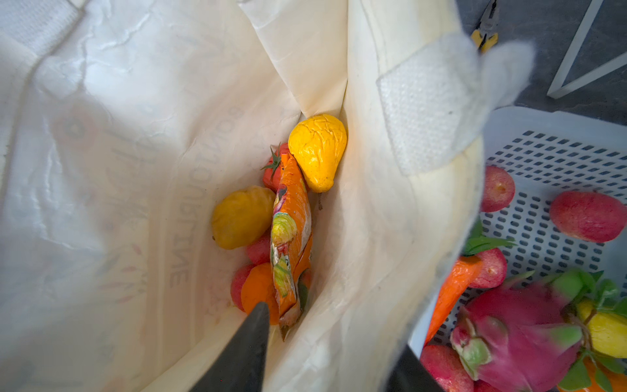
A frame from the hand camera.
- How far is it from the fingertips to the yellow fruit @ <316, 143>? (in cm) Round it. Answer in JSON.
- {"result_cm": 15}
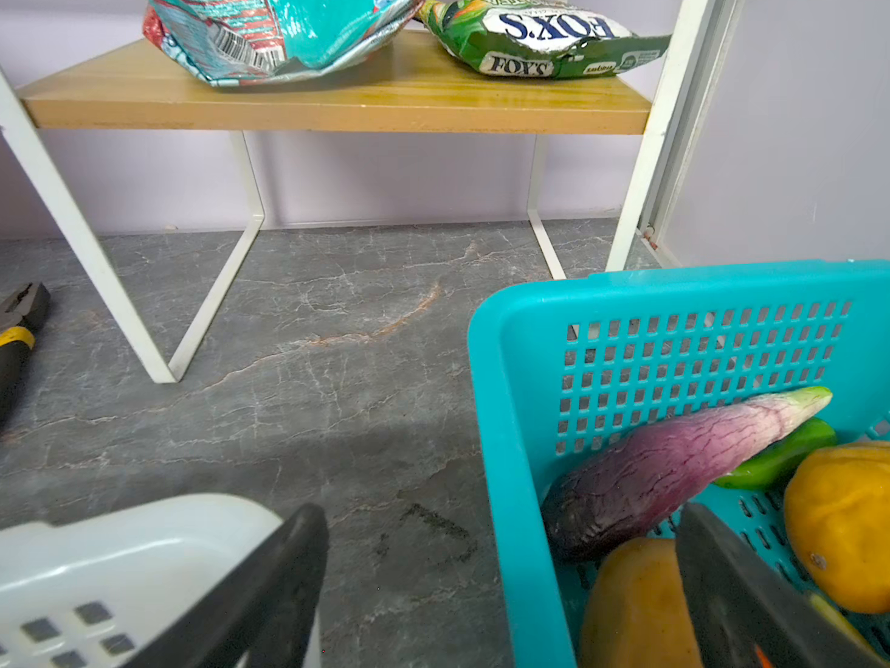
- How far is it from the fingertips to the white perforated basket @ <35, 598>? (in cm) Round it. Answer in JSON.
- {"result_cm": 11}
